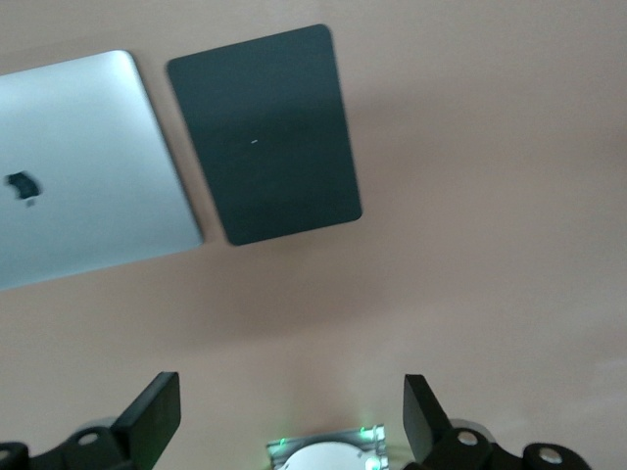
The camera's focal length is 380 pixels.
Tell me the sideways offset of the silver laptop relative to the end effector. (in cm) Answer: 23.0 centimetres left.
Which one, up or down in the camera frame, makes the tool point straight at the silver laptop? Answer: Up.
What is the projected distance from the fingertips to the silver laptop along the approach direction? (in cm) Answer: 24.7 centimetres.
